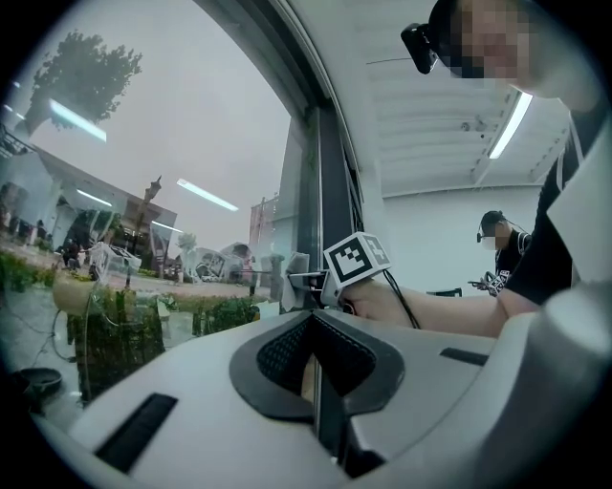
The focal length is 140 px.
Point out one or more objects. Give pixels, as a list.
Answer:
- pane (143,192)

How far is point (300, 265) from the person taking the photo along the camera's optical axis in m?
0.308

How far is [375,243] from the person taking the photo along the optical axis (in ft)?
0.735

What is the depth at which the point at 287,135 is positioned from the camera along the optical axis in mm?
690

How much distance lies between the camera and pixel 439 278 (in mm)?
1719

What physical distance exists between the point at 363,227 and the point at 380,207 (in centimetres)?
29.4

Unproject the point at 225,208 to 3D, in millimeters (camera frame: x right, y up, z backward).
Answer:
(-245, 99, -392)

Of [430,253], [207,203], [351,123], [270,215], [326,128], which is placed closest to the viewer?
[207,203]

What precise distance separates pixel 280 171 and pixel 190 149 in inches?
15.39

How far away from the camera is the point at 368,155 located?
141.8 cm

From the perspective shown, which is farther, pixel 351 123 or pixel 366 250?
pixel 351 123

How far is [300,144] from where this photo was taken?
2.550ft

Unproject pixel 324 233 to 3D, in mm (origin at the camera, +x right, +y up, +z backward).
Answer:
(69, 33, -565)

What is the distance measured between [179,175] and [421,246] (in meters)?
2.704

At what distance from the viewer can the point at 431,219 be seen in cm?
193.3

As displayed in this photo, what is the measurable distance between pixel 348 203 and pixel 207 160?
519 millimetres

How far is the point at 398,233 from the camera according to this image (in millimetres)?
2121

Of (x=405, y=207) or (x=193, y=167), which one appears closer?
(x=193, y=167)
